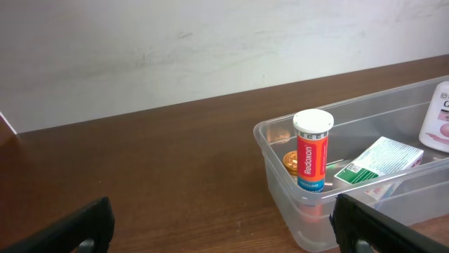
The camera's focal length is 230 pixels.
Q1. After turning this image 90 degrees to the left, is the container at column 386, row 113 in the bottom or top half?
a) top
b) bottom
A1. a

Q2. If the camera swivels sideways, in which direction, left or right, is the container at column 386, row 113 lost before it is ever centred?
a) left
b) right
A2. a

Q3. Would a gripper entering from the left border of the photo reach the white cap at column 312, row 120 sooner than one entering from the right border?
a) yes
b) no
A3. b

